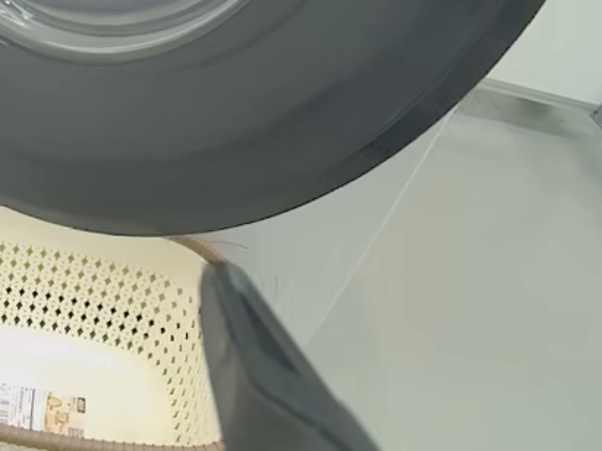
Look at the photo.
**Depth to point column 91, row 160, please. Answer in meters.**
Looking through the camera, point column 91, row 160 is about 0.385 meters away.

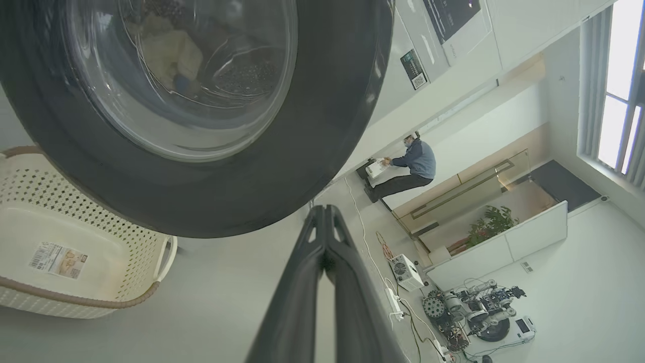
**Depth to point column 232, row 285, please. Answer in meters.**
Looking through the camera, point column 232, row 285 is about 0.708 meters away.

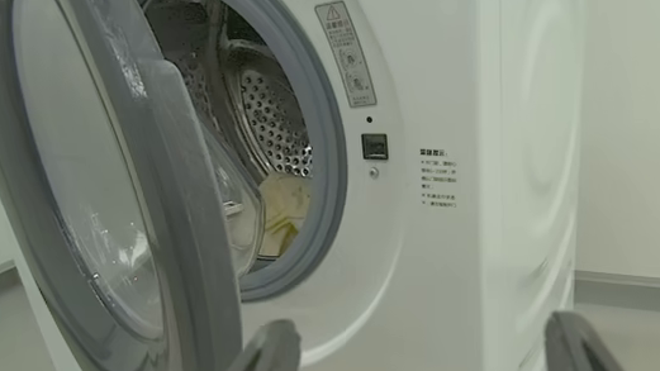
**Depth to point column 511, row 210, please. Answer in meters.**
Looking through the camera, point column 511, row 210 is about 0.513 meters away.

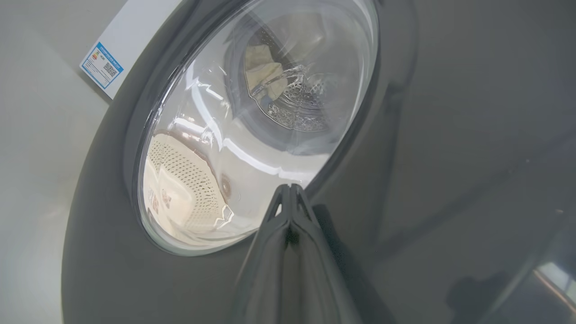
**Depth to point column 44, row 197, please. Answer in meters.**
Looking through the camera, point column 44, row 197 is about 0.386 meters away.

